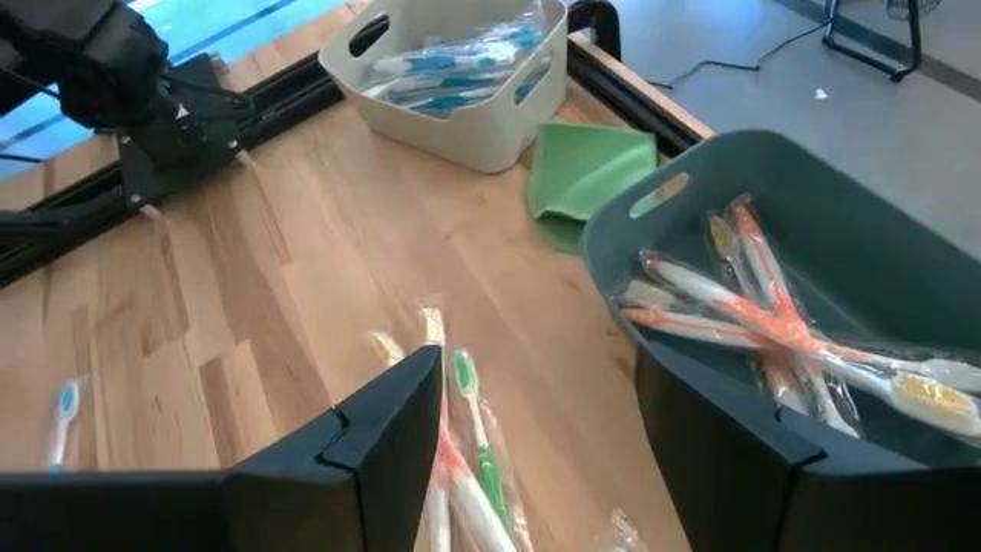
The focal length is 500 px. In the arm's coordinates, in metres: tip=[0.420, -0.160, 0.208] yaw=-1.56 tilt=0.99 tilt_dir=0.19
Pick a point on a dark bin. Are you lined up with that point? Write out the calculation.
Dark bin: at (859, 230)
Where the gripper would land if lowered vertically: (611, 515)
Error right in the image ≈ 0.154 m
Error up in the image ≈ 0.128 m
Image right, in the arm's axes = (cos(yaw), sin(yaw)) = (cos(-1.56), sin(-1.56)) = (0.011, -1.000)
Image up, in the arm's axes = (-sin(yaw), cos(yaw)) = (1.000, 0.011)
Move = error right × image right + error up × image up = 0.154 × (0.011, -1.000) + 0.128 × (1.000, 0.011) = (0.130, -0.153) m
New position = tip + move = (0.420, -0.160) + (0.130, -0.153) = (0.550, -0.313) m
Distance to move = √(0.130² + (-0.153)²) = 0.201 m
Lined up (within 0.02 m)? 0.201 ≥ 0.02, so no
